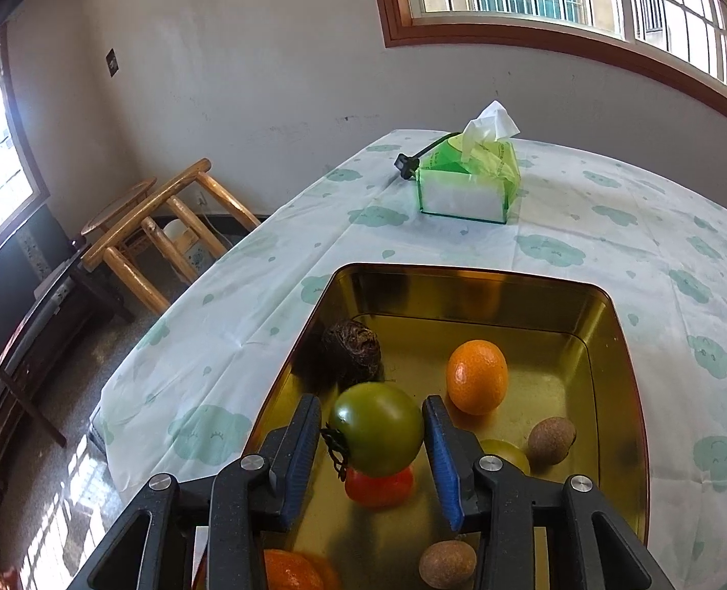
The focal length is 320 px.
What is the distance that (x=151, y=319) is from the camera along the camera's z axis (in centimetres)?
135.2

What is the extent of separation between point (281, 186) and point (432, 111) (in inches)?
30.35

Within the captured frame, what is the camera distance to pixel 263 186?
1398mm

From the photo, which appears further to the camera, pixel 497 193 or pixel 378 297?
pixel 497 193

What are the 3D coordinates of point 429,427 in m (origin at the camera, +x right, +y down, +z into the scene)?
(0.022, 0.044, 0.098)

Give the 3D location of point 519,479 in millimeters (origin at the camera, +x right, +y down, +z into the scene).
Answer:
(40, 46, 63)

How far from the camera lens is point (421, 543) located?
0.12 m

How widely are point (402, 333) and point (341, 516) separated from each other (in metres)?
0.12

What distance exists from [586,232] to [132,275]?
28.20 inches

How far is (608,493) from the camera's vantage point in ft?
0.32

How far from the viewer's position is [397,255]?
0.28 metres

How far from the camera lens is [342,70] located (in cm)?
87.2

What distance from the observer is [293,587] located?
8.6 cm

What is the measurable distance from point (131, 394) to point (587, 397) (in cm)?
34.8

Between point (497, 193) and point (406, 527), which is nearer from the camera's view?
point (406, 527)

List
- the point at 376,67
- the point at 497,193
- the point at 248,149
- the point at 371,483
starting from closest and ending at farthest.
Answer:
the point at 371,483, the point at 497,193, the point at 376,67, the point at 248,149

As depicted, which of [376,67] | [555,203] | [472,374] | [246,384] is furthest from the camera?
[376,67]

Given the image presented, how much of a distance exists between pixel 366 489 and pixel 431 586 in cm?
5.8

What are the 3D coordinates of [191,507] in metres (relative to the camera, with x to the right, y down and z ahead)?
(-0.044, 0.053, 0.058)

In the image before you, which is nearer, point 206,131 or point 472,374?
point 472,374

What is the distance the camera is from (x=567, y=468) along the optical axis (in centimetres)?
12.5

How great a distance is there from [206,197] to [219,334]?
1.74m

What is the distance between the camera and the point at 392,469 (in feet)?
0.31
